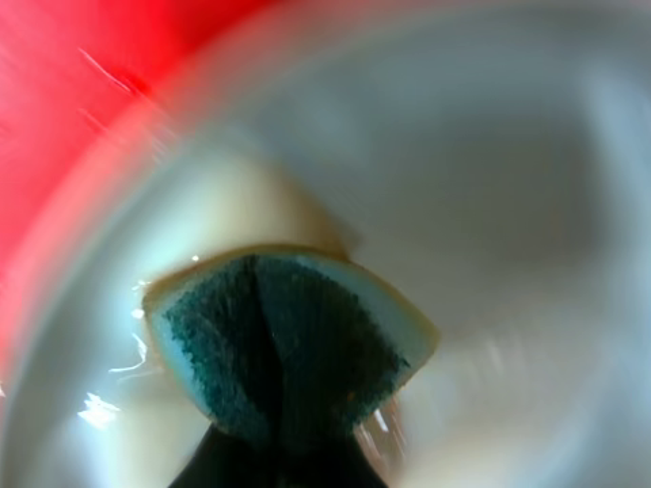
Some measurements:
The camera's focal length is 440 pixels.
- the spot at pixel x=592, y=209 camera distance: 4.4in
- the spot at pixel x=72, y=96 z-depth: 2.6in
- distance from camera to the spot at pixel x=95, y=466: 3.5in
